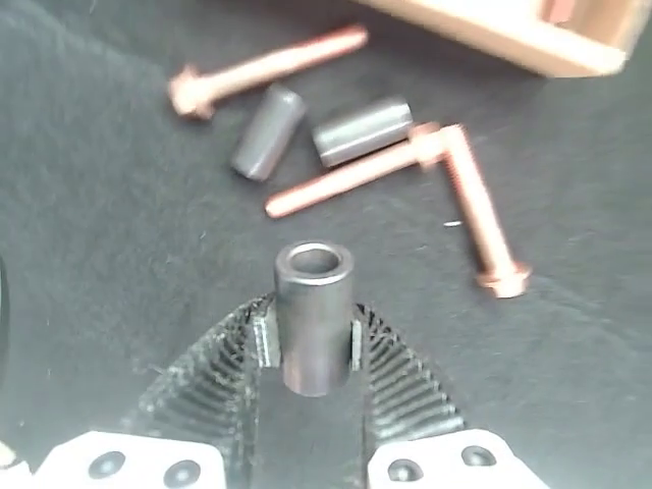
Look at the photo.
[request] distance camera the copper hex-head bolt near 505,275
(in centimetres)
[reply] 19.7 centimetres
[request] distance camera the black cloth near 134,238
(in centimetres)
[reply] 20.9 centimetres
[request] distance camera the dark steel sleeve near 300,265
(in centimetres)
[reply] 12.2 centimetres
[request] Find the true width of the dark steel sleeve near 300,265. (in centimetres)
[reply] 1.9 centimetres
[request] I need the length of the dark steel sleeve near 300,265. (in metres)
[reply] 0.041 metres
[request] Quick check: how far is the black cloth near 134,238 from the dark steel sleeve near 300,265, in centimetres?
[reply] 11.7 centimetres
